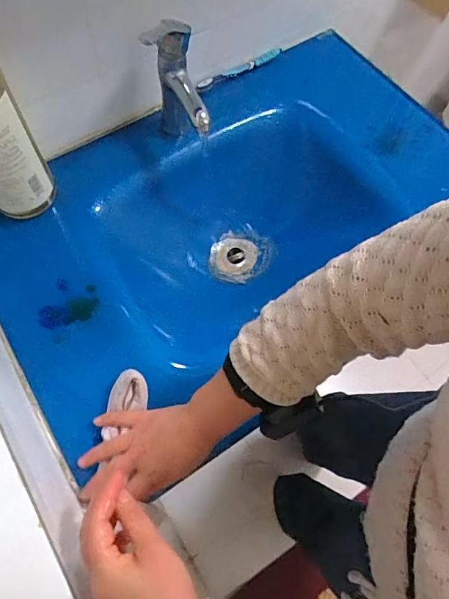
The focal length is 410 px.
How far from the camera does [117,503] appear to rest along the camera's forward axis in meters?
0.347

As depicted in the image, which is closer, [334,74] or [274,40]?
[334,74]

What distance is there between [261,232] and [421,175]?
293 mm

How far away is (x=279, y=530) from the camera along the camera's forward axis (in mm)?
1145

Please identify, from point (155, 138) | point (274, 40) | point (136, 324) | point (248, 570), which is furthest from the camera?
point (248, 570)

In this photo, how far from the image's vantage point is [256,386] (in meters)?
0.406

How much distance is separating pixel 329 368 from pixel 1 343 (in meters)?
0.408

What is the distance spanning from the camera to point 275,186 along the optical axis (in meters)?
0.771

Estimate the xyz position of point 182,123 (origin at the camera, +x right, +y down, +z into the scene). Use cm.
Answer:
(-7.3, -30.3, 69.7)

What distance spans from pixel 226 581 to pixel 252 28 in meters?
1.391

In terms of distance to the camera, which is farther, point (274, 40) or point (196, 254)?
point (274, 40)

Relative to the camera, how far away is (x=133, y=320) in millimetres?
619

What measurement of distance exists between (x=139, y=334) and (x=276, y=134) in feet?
1.436

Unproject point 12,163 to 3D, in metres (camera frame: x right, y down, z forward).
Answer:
(-0.276, -0.178, 0.516)

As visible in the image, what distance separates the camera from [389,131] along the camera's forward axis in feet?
2.435

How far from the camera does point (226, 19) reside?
0.928 metres

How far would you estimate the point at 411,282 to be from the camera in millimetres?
296

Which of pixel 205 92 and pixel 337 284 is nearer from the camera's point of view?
pixel 337 284

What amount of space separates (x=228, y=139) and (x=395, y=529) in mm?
619

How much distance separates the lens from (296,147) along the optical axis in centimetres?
75.6

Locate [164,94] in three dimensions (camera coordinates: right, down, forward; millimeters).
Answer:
(-101, -343, 674)

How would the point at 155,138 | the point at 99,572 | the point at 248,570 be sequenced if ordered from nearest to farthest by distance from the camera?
the point at 99,572 → the point at 155,138 → the point at 248,570

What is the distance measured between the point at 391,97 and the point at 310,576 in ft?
3.737
